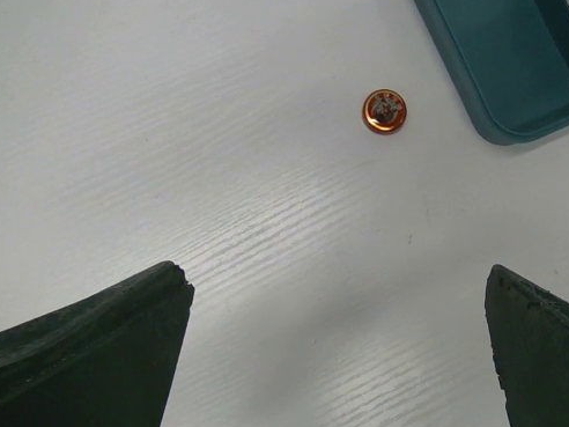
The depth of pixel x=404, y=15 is 30.3 cm.
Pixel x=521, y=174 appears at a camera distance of 28.8 cm.
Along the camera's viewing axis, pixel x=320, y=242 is 28.7 cm out.
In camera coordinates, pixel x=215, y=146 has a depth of 29.7 cm.
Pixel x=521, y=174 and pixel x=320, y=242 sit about 12.8 cm from each other.
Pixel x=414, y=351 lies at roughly 27.8 cm from the camera.
